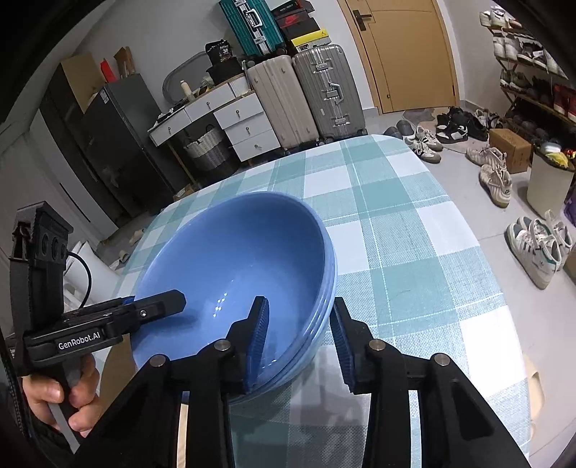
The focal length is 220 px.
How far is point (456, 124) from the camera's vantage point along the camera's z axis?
1.117 m

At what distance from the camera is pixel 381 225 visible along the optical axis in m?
0.269

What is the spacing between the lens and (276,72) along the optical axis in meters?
1.223

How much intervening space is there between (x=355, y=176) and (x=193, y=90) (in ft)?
7.304

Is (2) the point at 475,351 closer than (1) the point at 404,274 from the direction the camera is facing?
Yes

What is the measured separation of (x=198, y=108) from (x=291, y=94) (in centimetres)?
77.2

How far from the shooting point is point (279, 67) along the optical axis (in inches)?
46.87

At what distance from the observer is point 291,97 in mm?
1385

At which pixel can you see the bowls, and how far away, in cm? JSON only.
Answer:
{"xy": [238, 259], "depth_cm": 19.7}

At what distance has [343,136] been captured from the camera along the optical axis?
1586 millimetres

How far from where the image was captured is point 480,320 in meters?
0.147

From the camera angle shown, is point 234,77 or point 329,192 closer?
point 329,192

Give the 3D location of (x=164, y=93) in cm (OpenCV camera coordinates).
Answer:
(-144.2, -166.9, 158.6)

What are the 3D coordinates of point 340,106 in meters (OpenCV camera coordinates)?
(0.313, -1.077, 1.399)

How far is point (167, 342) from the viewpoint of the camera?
143 millimetres

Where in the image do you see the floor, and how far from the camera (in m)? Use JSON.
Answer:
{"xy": [487, 226], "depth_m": 0.688}

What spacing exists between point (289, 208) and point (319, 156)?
0.346 metres

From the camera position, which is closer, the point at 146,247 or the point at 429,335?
the point at 429,335

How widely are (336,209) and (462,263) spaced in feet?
0.631
